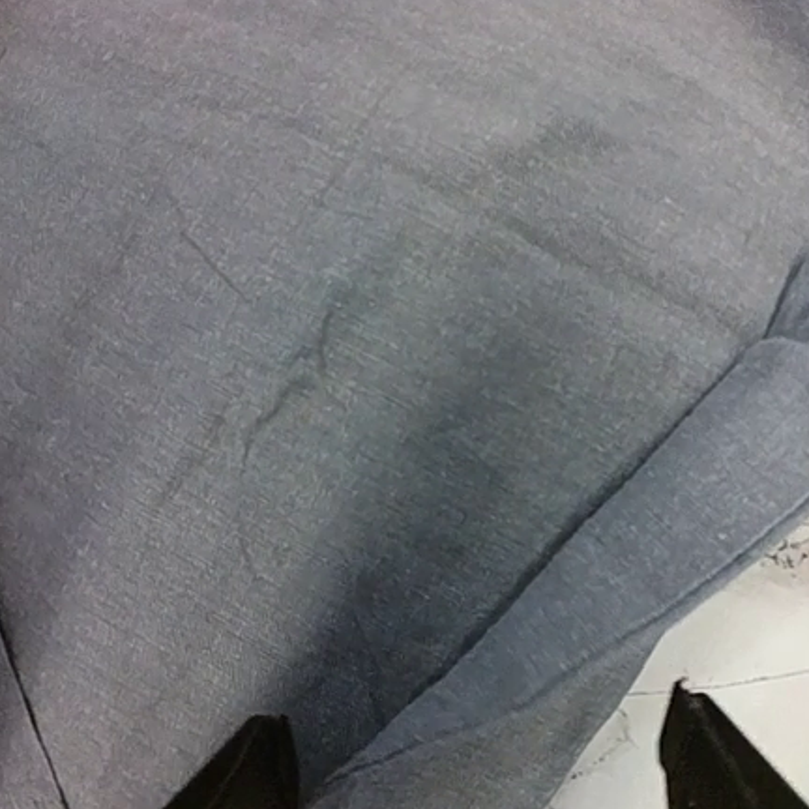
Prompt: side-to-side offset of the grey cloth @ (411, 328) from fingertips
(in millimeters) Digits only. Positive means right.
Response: -11

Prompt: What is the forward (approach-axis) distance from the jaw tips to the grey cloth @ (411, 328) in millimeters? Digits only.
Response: 82

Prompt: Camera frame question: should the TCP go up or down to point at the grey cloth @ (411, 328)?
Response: up

